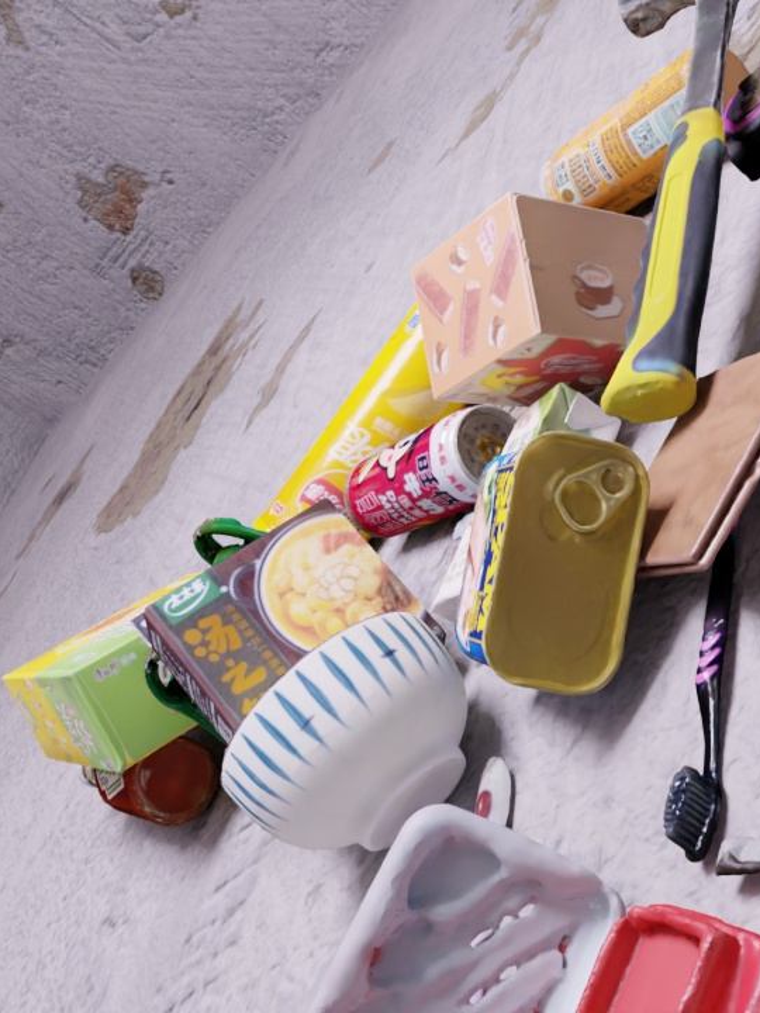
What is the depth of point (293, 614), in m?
0.633
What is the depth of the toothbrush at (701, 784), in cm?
48.8
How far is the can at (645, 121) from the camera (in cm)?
78.9
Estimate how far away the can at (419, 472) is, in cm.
76.6
